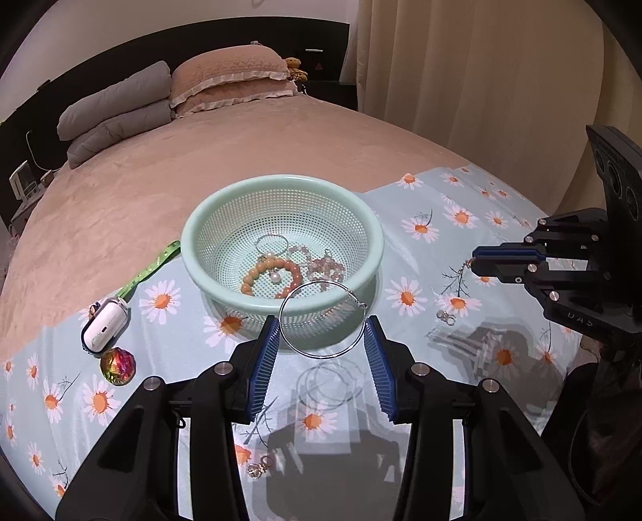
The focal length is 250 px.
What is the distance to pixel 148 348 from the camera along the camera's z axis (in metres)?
0.210

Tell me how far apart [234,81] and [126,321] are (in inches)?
50.08

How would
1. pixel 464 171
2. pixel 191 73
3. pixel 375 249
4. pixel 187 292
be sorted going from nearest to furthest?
pixel 375 249 < pixel 187 292 < pixel 464 171 < pixel 191 73

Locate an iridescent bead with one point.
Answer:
[117,366]

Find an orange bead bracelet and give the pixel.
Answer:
(273,265)

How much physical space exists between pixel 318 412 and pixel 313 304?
0.341 ft

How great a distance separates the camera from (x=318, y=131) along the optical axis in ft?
2.205

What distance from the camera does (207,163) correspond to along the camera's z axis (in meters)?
0.513

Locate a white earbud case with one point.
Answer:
(105, 325)

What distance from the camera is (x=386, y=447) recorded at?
0.168 meters

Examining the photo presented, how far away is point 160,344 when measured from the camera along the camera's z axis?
0.709 feet

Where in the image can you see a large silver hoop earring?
[289,337]

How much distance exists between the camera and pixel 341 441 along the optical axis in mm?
174

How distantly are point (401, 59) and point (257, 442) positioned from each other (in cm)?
169.2

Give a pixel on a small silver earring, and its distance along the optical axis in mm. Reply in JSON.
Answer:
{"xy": [446, 318], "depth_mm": 270}

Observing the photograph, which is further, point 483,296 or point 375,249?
point 483,296

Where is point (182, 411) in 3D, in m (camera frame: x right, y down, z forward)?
(-0.046, 0.051, 0.062)

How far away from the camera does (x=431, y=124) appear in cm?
115.6

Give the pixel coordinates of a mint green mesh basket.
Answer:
(225,217)

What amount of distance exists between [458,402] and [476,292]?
0.959ft

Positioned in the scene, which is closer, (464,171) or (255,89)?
(464,171)

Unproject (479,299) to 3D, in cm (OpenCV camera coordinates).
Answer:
(21.9, 5.4, 28.8)

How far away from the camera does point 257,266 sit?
29.2 centimetres
